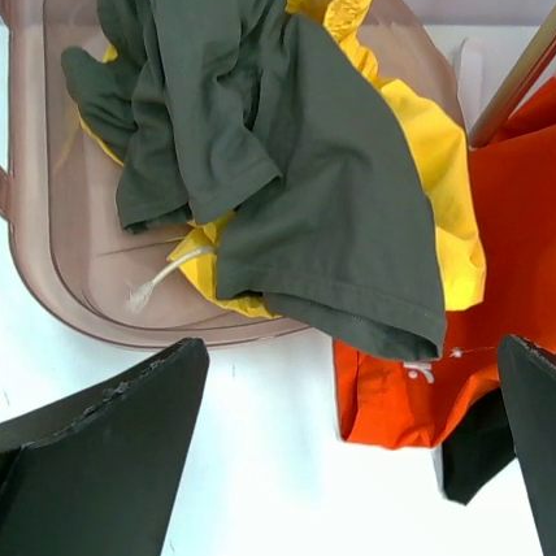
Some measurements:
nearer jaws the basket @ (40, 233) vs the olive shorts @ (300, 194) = olive shorts
